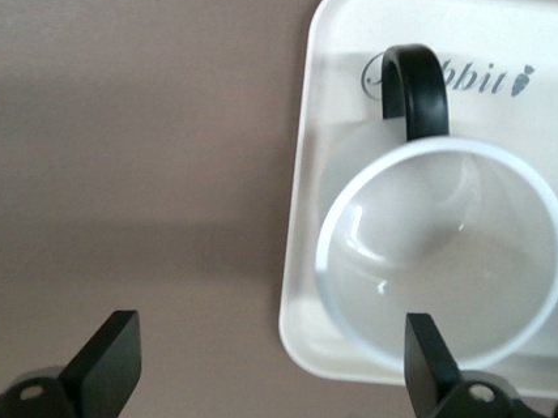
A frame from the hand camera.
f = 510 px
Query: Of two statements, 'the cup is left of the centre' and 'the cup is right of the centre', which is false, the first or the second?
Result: the first
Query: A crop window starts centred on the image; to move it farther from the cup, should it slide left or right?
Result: left
